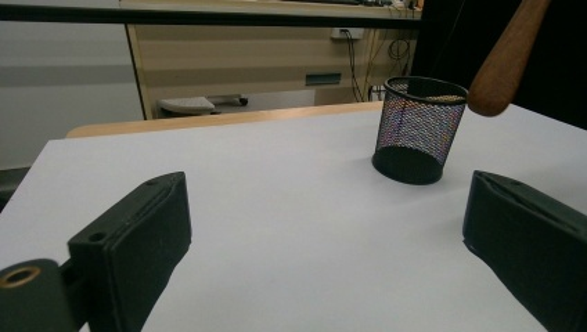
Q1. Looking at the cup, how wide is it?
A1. About 7.6 centimeters

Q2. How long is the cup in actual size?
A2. About 12.4 centimeters

